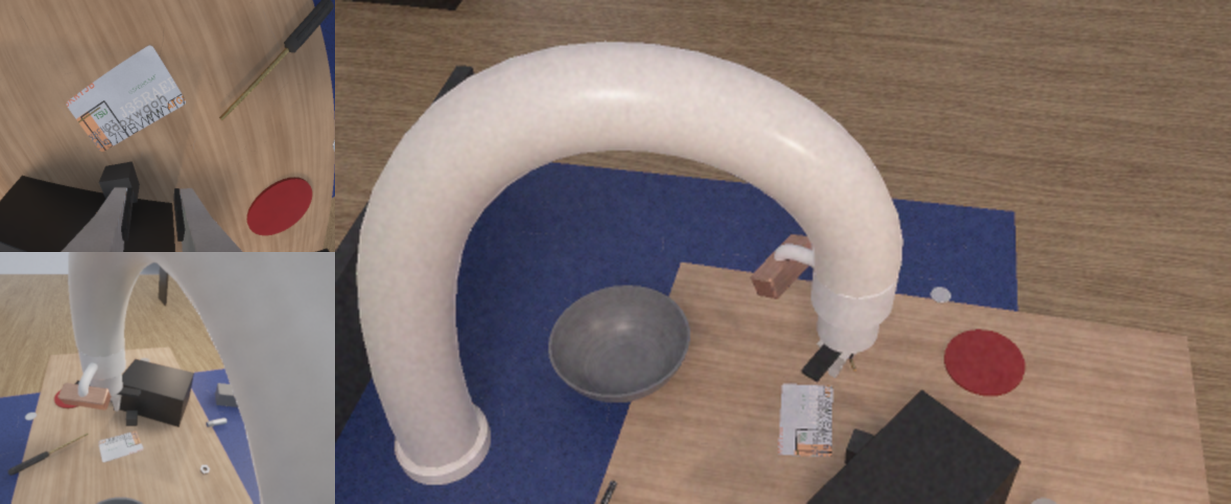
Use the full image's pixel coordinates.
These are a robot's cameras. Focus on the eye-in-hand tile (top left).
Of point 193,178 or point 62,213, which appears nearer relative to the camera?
point 62,213

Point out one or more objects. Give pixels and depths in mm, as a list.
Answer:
- coaster (280, 206): 214 mm
- block (120, 178): 167 mm
- screwdriver (290, 44): 145 mm
- box (60, 216): 159 mm
- card (126, 99): 169 mm

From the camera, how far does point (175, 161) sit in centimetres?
19.1

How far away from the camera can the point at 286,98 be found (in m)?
0.174

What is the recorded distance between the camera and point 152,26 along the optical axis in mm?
151

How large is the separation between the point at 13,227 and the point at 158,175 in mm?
137

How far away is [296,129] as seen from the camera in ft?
0.605

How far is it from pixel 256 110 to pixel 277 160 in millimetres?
60

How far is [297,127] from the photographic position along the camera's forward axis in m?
0.184

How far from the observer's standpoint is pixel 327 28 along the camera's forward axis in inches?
5.92

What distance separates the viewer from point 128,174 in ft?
0.561

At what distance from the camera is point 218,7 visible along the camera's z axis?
147mm

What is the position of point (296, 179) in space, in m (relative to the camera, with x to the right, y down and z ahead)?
(0.140, 0.055, 0.201)

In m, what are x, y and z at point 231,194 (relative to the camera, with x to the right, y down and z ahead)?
(0.065, 0.068, 0.207)

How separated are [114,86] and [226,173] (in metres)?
0.127

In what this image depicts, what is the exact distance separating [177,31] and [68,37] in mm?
86
